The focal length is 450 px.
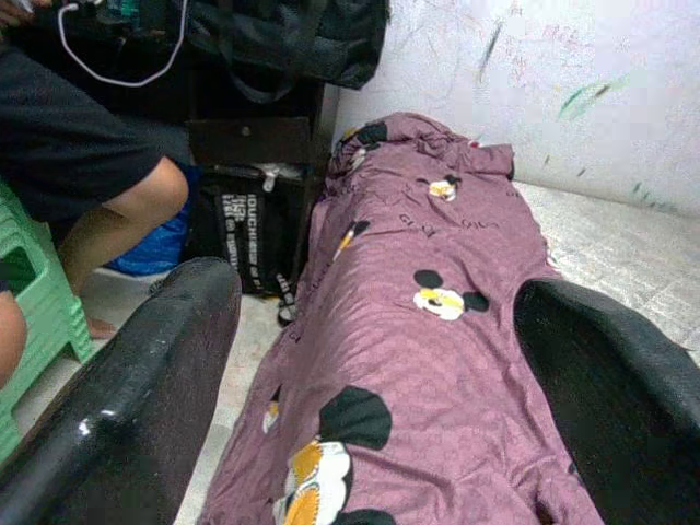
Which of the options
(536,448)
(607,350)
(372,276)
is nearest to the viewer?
(607,350)

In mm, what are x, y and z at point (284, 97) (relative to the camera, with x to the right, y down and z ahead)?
(-152, -375, 1001)

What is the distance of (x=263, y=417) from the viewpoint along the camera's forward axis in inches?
37.20

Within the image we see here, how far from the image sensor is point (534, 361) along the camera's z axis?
9.4cm

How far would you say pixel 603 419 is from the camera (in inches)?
2.77

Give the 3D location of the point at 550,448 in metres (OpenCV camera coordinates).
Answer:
(0.239, 0.225, 0.521)

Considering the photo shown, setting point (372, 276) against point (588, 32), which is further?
point (588, 32)

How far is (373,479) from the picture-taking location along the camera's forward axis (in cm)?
47.0

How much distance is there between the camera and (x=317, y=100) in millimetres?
989

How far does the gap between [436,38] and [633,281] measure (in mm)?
824

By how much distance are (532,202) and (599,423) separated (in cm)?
130.4

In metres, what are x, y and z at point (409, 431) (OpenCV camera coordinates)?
(0.068, 0.200, 0.514)

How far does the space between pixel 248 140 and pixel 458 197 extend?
53.1 cm

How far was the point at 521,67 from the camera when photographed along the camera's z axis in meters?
1.252

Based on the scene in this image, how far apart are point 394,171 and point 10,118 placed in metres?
0.798

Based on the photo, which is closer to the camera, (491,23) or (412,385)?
(412,385)

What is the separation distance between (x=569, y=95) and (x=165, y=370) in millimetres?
1476

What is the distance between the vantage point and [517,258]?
35.40 inches

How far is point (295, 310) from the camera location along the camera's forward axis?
1.229 m

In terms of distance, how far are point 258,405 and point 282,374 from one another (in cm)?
8.7

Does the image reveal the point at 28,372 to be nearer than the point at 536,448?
No

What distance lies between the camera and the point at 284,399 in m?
0.907

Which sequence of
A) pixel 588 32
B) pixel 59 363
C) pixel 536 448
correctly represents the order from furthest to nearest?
pixel 588 32 > pixel 59 363 > pixel 536 448
